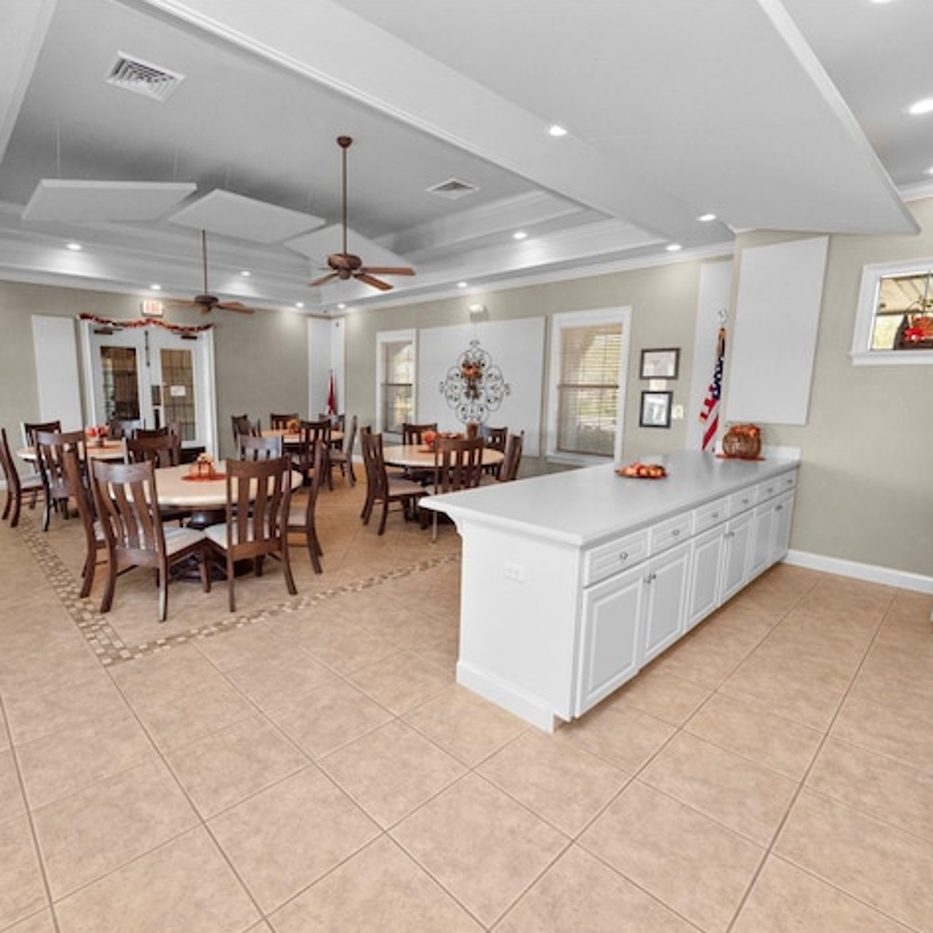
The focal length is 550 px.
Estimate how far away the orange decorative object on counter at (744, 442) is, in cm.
412.1
